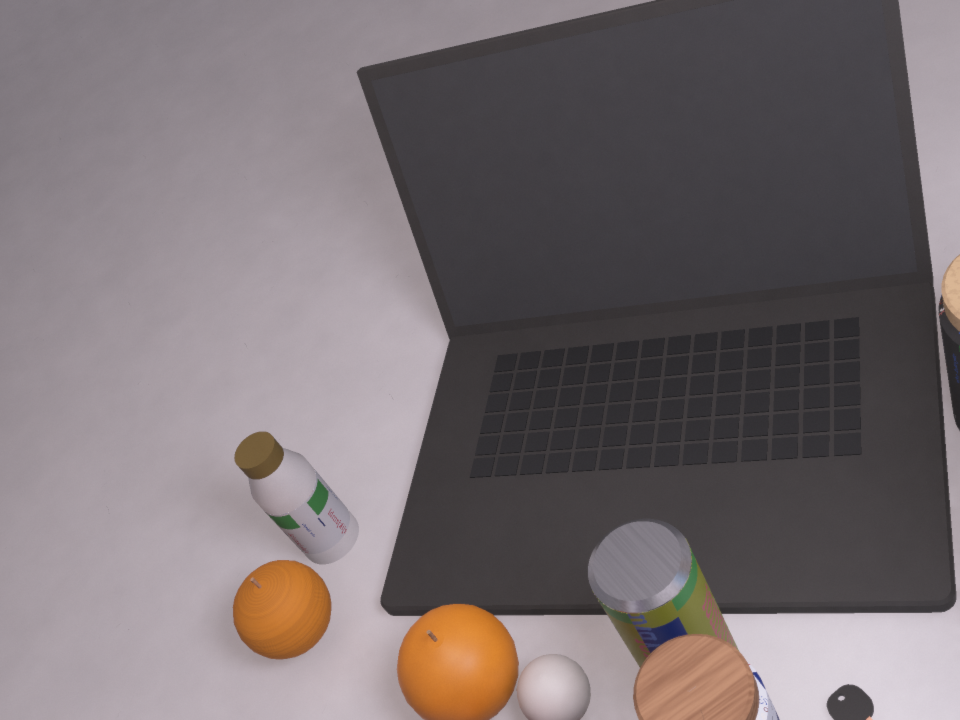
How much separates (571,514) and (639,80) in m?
0.288

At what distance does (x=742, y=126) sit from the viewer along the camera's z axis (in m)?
0.747

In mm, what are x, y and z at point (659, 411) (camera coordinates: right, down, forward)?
(122, 35, 781)

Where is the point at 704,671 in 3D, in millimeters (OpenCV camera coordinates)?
(101, 141, 519)

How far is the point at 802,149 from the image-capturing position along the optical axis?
29.26 inches

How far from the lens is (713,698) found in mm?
509

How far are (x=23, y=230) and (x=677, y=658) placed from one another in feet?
3.397

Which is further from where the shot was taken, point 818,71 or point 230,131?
point 230,131

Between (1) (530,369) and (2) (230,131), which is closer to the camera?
(1) (530,369)

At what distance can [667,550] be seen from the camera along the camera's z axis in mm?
565

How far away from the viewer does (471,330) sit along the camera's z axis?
0.898m

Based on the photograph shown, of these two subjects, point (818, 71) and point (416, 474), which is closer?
point (818, 71)

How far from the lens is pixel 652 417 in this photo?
77.8 cm

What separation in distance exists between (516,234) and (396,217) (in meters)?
0.244

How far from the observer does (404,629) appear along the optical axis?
760 mm

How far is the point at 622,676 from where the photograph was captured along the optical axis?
679mm

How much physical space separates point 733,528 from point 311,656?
29.4 cm

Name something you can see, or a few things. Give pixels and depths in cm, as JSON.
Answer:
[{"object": "bottle", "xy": [297, 498], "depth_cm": 77.0}, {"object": "ball", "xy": [553, 689], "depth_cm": 64.6}]
